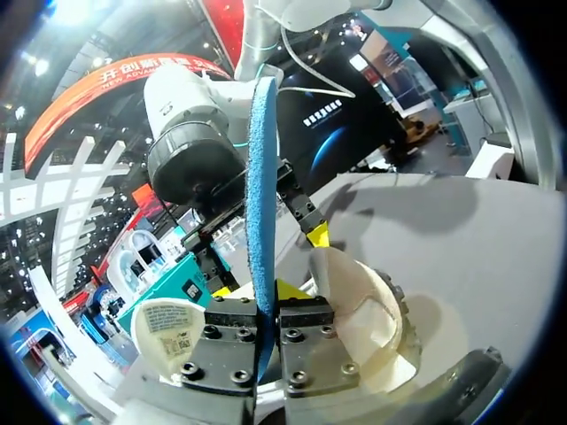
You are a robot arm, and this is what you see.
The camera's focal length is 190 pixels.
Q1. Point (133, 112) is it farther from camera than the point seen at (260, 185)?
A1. yes

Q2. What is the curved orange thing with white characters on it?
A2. It is an overhead sign or banner with white writing.

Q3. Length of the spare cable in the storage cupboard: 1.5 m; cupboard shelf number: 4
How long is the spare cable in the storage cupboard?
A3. The spare cable is 1.5 m long.

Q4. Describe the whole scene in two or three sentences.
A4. A gripper in the foreground holds a thin blue strip upright in front of a pale object on a grey surface. A white robot arm with a dark gripper with yellow tips reaches in from above. Behind them is what looks like an exhibition hall with bright lights, a large dark screen and a curved orange sign.

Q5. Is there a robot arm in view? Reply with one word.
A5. Yes

